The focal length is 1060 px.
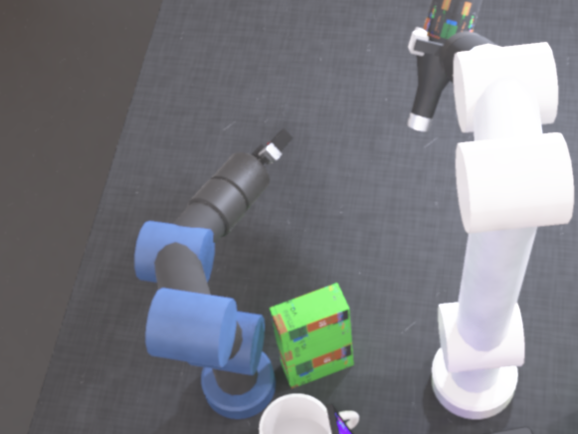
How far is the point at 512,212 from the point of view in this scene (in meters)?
0.940

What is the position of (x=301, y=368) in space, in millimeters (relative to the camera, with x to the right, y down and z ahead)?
(17, 199, 1390)

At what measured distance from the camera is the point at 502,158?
0.938 metres

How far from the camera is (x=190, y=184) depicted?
1624mm

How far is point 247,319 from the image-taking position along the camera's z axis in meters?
1.296

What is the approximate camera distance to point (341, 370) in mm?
1437

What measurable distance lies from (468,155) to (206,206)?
0.472 m

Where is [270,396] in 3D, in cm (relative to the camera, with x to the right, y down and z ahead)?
(-2.5, 23.9, 140.9)

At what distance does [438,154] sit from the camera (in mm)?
1615

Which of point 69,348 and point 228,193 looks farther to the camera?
point 69,348

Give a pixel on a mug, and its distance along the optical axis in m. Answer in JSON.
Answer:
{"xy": [298, 426], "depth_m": 1.395}

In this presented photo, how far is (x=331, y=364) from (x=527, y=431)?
0.264m

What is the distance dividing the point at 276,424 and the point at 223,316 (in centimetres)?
32.6

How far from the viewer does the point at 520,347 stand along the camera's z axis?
1.258m

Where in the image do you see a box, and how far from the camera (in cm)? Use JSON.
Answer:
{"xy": [313, 334], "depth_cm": 132.3}

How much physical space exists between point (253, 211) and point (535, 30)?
560 mm

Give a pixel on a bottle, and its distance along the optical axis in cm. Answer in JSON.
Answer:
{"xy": [441, 24], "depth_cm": 130.8}

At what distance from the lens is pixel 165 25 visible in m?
1.807
